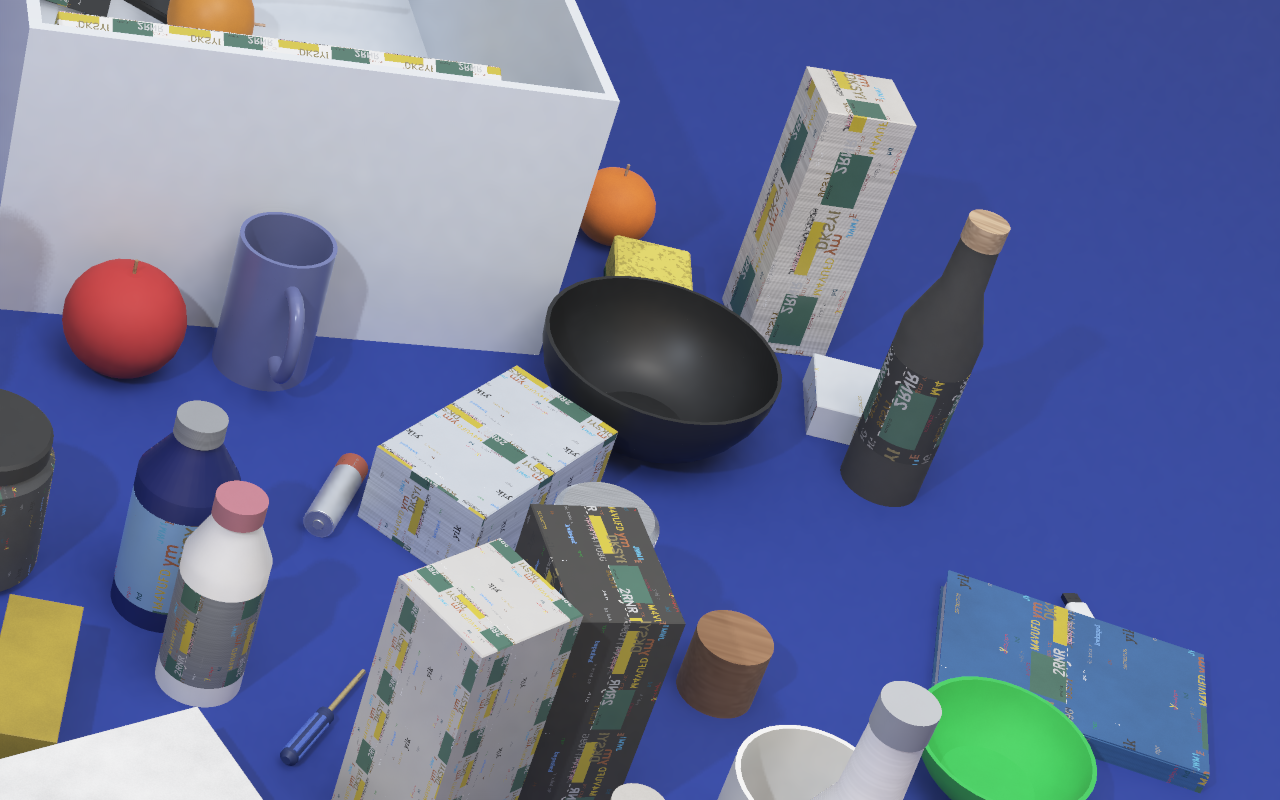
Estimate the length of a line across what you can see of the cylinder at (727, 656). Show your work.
True span ≈ 6.7 cm
Edge pixels: (705, 713), (744, 614)
Span in pixels = sqrt((744 - 705)^2 + (713 - 614)^2) = 106 px
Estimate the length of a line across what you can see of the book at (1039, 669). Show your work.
True span ≈ 19.3 cm
Edge pixels: (936, 635), (1206, 725)
Span in pixels = sqrt((1206 - 936)^2 + (725 - 635)^2) = 285 px
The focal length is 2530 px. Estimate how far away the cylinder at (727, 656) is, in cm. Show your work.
Distance from the camera = focal length * true span / span in pixels = 2530 * 6.7 / 106 = 159.9 cm
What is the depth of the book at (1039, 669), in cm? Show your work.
Distance from the camera = focal length * true span / span in pixels = 2530 * 19.3 / 285 = 171.3 cm
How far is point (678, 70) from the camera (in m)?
2.30
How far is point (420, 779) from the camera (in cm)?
134.1
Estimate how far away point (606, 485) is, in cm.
155.1
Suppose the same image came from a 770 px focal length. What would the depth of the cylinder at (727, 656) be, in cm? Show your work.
Distance from the camera = focal length * true span / span in pixels = 770 * 6.7 / 106 = 48.7 cm
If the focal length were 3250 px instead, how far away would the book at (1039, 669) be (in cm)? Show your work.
Distance from the camera = focal length * true span / span in pixels = 3250 * 19.3 / 285 = 220.1 cm
